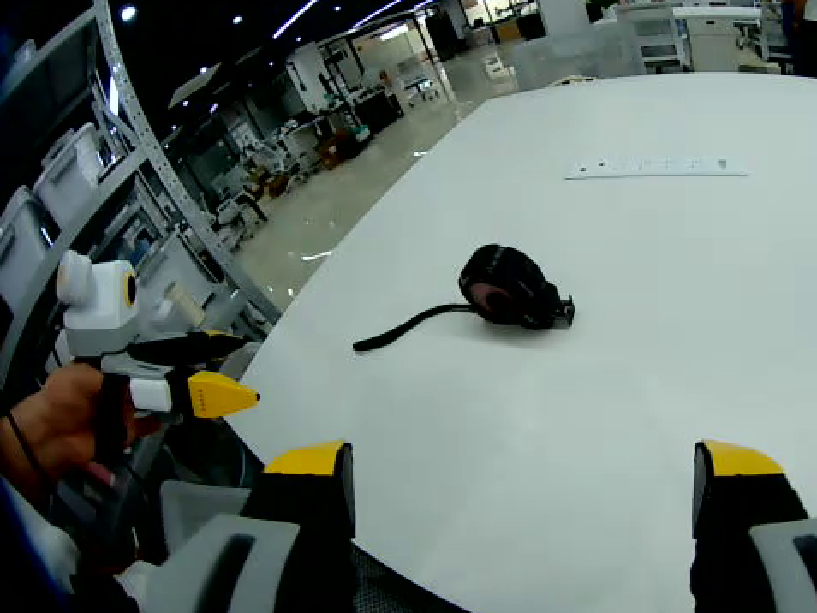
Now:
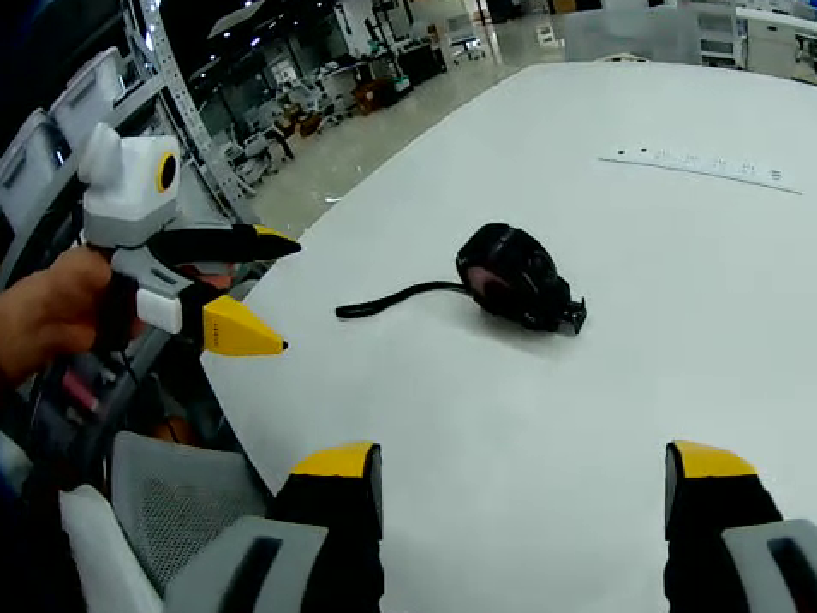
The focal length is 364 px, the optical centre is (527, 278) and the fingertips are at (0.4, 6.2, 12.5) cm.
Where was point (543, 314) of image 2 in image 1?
[539, 315]
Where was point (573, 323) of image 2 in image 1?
[565, 317]
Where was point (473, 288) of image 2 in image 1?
[477, 303]
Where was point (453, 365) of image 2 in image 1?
[469, 372]
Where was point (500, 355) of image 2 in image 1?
[508, 358]
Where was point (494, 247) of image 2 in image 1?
[490, 264]
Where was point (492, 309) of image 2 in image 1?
[495, 319]
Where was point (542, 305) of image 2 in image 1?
[537, 308]
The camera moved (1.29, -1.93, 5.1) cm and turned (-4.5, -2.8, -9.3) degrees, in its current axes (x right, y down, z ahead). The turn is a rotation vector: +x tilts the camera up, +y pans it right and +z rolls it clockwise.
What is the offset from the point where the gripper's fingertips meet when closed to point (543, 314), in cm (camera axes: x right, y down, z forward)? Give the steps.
In image 1: (539, 315)
Lens distortion: small
With the camera's turn undone = (539, 315) rotated by (4.5, 2.8, 9.3) degrees = (553, 289)
Parallax in y = 289 − 314 = -25 px
Pixels from centre = 289 − 278 = 11 px
Depth = (focal length × move down − pixels from centre × move ahead) ÷ parallax = (364 × (-1.93) − 11 × 5.1) ÷ (-25) = (-702.52 − 56.1) ÷ (-25) = -758.62 ÷ (-25) = 30.3 cm
Right of the camera = (x − centre x) × depth ÷ focal length = (543 − 527) × 30.3 ÷ 364 = 1.3 cm
Down from the camera = (y − centre y) × depth ÷ focal length = (314 − 278) × 30.3 ÷ 364 = 3.0 cm
Offset = (right, down, depth) − fingertips = (1.3, 3.0, 30.3) − (0.4, 6.2, 12.5) = (0.9, -3.2, 17.8) cm
Between the fingers? no
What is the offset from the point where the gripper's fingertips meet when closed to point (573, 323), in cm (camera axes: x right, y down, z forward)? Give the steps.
In image 1: (565, 317)
Lens distortion: small
With the camera's turn undone = (565, 317) rotated by (4.5, 2.8, 9.3) degrees = (578, 296)
Parallax in y = 296 − 323 = -27 px
Pixels from centre = 296 − 278 = 18 px
Depth = (focal length × move down − pixels from centre × move ahead) ÷ parallax = (364 × (-1.93) − 18 × 5.1) ÷ (-27) = (-702.52 − 91.8) ÷ (-27) = -794.32 ÷ (-27) = 29.4 cm
Right of the camera = (x − centre x) × depth ÷ focal length = (573 − 527) × 29.4 ÷ 364 = 3.7 cm
Down from the camera = (y − centre y) × depth ÷ focal length = (323 − 278) × 29.4 ÷ 364 = 3.6 cm
Offset = (right, down, depth) − fingertips = (3.7, 3.6, 29.4) − (0.4, 6.2, 12.5) = (3.3, -2.6, 16.9) cm
Between the fingers? no
